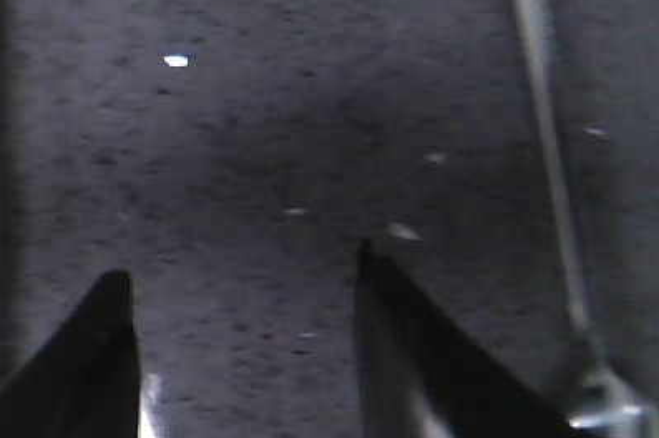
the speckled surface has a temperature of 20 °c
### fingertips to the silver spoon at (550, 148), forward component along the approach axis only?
11.3 cm

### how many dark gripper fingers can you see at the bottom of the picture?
there are two dark gripper fingers.

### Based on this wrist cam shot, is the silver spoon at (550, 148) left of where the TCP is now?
no

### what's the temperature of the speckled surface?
the speckled surface is at 20 °c.

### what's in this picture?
it's a dim, blurry view of a dark speckled surface with two dark gripper fingers at the bottom and a long thin metal utensil on the right.

